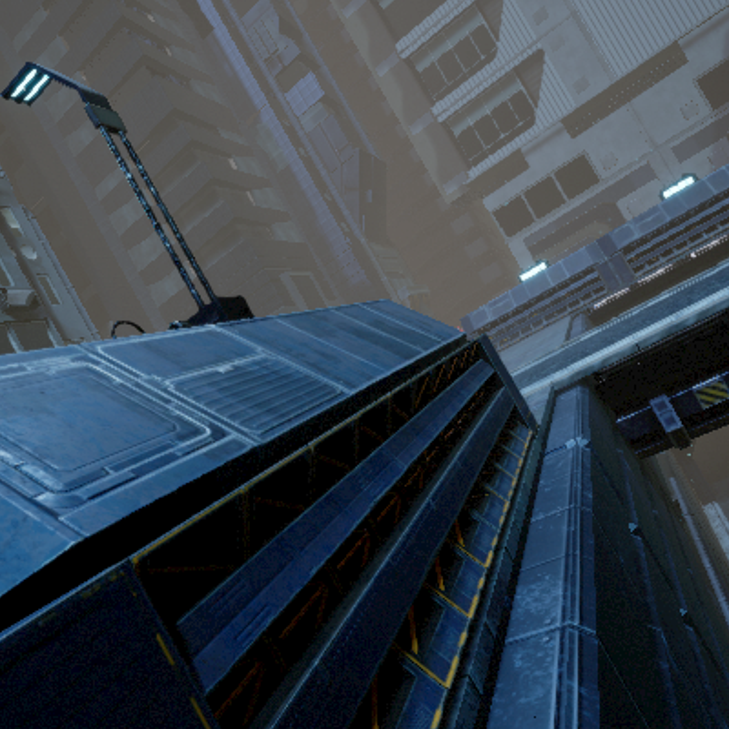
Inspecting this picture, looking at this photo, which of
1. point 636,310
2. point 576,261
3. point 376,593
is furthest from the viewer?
point 576,261

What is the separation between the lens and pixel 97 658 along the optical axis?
1.16m

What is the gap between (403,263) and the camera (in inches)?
2068

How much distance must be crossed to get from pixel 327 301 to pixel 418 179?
94.1ft

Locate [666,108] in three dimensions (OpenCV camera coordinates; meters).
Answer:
(21.33, -18.07, 42.81)

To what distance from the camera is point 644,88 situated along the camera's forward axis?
150ft

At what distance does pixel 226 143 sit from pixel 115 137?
289 inches

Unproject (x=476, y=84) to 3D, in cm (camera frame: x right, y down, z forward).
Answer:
(871, -2185, 4692)

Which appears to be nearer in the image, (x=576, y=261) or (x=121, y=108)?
(x=576, y=261)

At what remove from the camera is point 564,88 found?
4491cm

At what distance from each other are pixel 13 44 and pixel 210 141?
16.3m

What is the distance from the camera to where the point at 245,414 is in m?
2.34

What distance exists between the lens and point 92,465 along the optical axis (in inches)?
65.0

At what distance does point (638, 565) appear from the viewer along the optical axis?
4914 millimetres

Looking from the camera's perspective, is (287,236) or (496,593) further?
(287,236)

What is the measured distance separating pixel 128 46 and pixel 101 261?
1377cm

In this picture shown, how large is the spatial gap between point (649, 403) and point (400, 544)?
7410 millimetres

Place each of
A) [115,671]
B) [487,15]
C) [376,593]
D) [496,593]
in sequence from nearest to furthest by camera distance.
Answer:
[115,671]
[376,593]
[496,593]
[487,15]

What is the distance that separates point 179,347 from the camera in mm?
2776

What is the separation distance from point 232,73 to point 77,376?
4955cm

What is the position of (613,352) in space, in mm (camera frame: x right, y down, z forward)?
(3484, -148, 8333)

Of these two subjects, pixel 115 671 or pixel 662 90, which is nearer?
pixel 115 671

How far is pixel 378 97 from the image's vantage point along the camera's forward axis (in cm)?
6537
